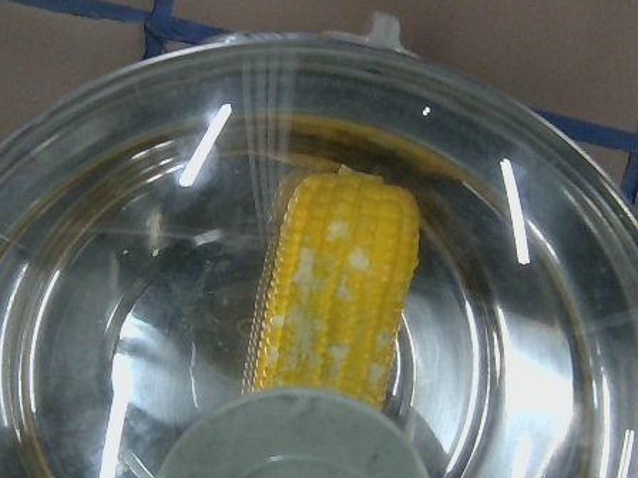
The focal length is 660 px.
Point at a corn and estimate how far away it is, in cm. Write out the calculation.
Location: (345, 258)
Edge pixels: (271, 272), (401, 303)
Apparent span = sqrt((401 - 271)^2 + (303 - 272)^2) = 134 px
Real span: about 4.8 cm
Distance from the camera = focal length * real span / apparent span = 660 * 4.8 / 134 = 23.6 cm
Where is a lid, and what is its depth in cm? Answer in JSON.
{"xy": [64, 323], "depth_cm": 25.5}
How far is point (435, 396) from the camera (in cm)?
28.2
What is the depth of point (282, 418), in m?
0.154
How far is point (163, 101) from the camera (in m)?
0.188
